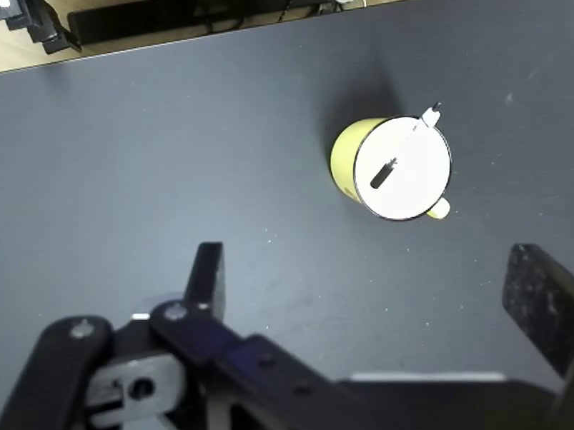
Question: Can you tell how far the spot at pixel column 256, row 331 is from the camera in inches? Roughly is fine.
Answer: 23

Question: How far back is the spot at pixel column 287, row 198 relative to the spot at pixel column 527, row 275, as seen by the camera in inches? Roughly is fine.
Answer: 16

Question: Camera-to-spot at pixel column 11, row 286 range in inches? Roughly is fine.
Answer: 20

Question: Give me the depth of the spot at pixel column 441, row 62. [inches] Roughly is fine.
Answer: 22

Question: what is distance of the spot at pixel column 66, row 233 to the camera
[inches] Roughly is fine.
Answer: 20

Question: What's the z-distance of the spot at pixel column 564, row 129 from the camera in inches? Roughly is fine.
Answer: 24

